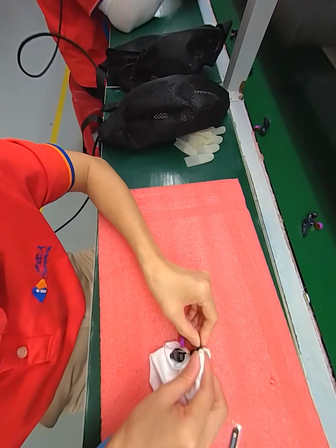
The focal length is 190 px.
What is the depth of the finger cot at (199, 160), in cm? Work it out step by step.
Endpoints: (185, 162), (214, 155)
Real size: about 6.2 cm
Apparent size = sqrt((214 - 185)^2 + (162 - 155)^2) = 30 px
Distance from the camera = focal length * real size / apparent size = 190 * 6.2 / 30 = 39.3 cm
